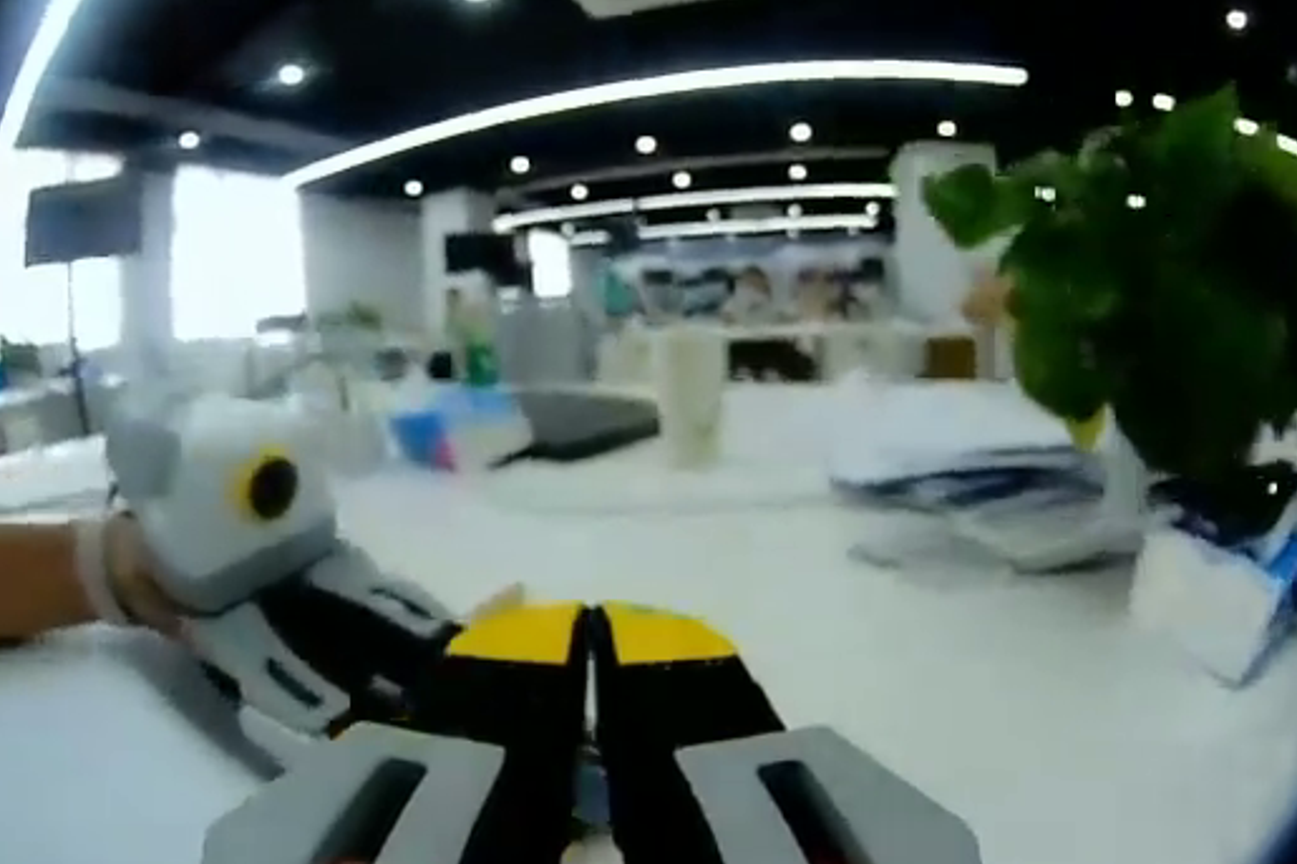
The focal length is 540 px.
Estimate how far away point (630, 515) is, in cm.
39.0
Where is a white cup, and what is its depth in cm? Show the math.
Position in the image: (688, 353)
Edges: (658, 396), (721, 396)
Apparent size = 721 - 658 = 63 px
Physical size ~ 6.0 cm
Depth = focal length * physical size / apparent size = 540 * 6.0 / 63 = 51.4 cm
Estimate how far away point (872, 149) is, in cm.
455.0
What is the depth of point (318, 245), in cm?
498.2
